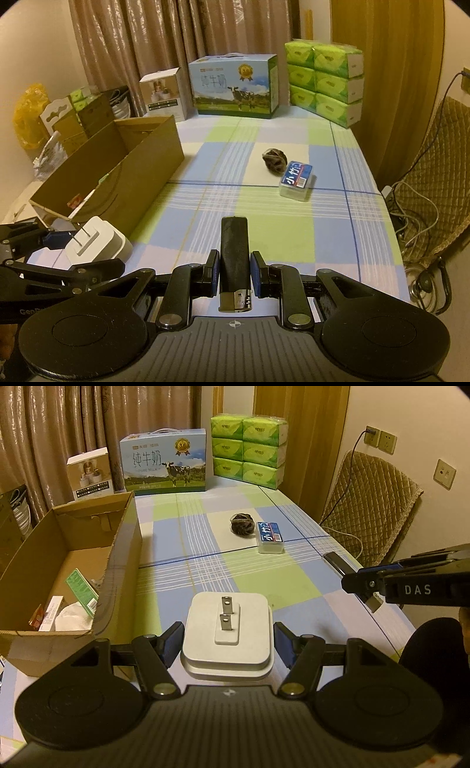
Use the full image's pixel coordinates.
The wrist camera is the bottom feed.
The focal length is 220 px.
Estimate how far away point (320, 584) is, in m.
0.417
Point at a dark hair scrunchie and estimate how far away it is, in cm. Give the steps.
Pixel: (241, 523)
Edge pixels: (230, 525), (254, 525)
Size in the image = 254 - 230 = 24 px
Physical size ≈ 5.7 cm
Depth = focal length × physical size / size in the image = 220 × 5.7 / 24 = 52.2 cm
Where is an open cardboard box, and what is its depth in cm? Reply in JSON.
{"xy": [123, 550], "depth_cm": 31.2}
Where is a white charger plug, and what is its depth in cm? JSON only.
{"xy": [227, 630], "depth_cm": 12.7}
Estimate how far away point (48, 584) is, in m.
0.343
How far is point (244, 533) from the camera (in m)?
0.512
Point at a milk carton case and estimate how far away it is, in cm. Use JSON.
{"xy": [164, 462], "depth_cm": 60.7}
